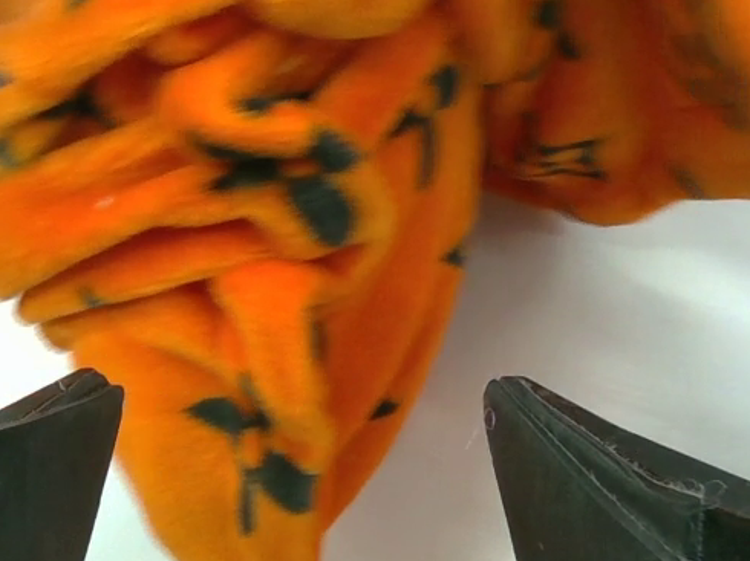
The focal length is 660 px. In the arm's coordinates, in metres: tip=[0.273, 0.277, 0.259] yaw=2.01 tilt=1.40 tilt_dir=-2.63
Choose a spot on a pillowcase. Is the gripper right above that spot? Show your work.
Pillowcase: pixel (309, 216)
Spot straight below the gripper: (482, 556)
Gap right in the image: about 0.006 m, after correcting for the viewing angle (in raw pixels, the point is left of the landing spot)
Gap up in the image: about 0.040 m
Image right, in the arm's axes = (cos(yaw), sin(yaw)) = (cos(2.01), sin(2.01)) = (-0.425, 0.905)
Image up, in the arm's axes = (-sin(yaw), cos(yaw)) = (-0.905, -0.425)
Move = gap right * image right + gap up * image up = 0.006 * (-0.425, 0.905) + 0.040 * (-0.905, -0.425) = (-0.039, -0.012) m
Target = tip + move = (0.273, 0.277) + (-0.039, -0.012) = (0.234, 0.265) m
Length of the move = sqrt((-0.039)^2 + (-0.012)^2) = 0.041 m
Lined up (within 0.02 m)? 0.041 >= 0.02, so no
